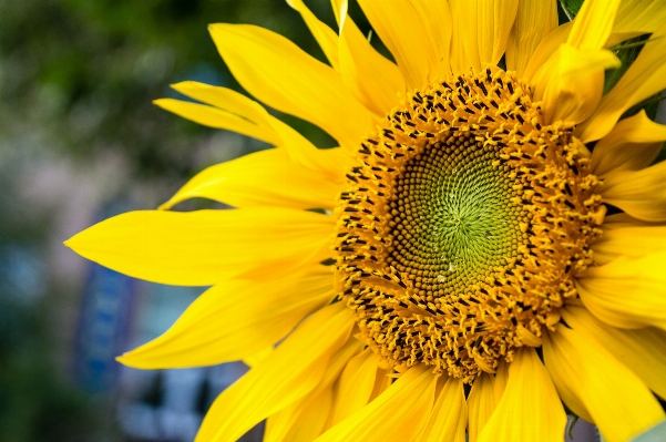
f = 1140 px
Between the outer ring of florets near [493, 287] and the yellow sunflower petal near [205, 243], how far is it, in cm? 9.2 cm
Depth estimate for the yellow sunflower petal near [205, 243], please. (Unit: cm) 35.8 cm
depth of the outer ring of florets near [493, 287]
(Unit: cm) 33.1 cm
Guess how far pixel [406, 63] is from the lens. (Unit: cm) 34.7 cm
